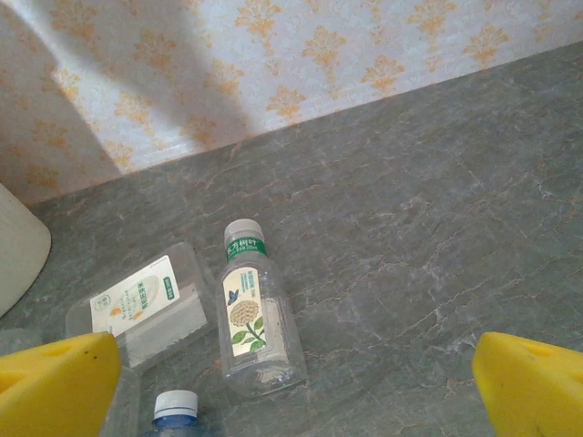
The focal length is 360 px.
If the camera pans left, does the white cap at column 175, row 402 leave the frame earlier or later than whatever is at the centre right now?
later

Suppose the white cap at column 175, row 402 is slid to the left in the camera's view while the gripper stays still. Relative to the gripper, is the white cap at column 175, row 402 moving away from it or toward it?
away from it

